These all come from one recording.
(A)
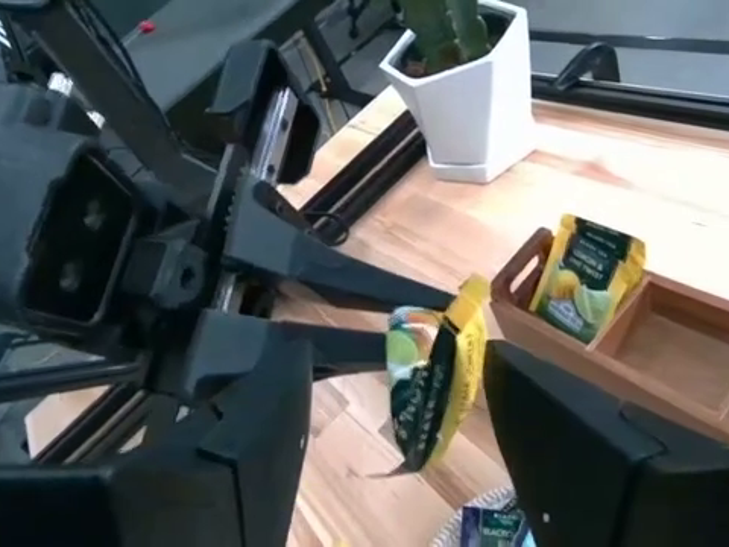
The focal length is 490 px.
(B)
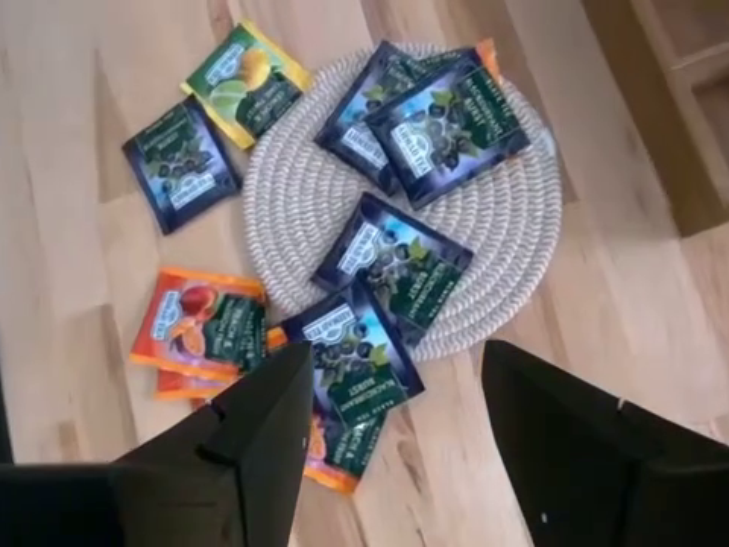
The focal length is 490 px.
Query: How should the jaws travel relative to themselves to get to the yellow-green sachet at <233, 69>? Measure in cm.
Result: 9.6 cm left / 6.9 cm up / 26.3 cm forward
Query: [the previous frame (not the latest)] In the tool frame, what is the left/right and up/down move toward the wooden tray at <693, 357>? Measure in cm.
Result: 21.6 cm right / 11.4 cm down
